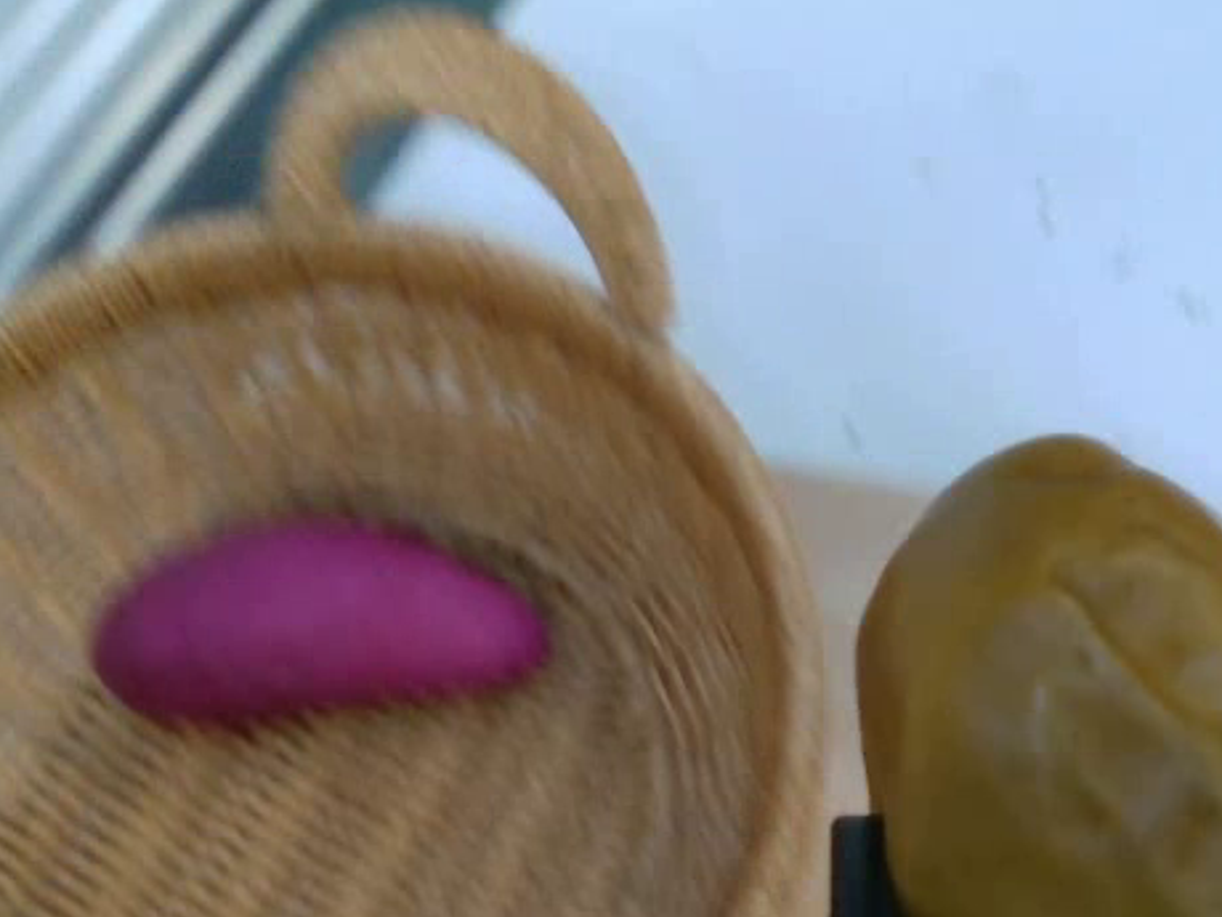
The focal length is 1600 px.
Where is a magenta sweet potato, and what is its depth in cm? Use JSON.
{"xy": [314, 620], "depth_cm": 40.0}
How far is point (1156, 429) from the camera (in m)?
0.463
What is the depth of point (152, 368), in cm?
42.3
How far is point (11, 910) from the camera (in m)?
0.406
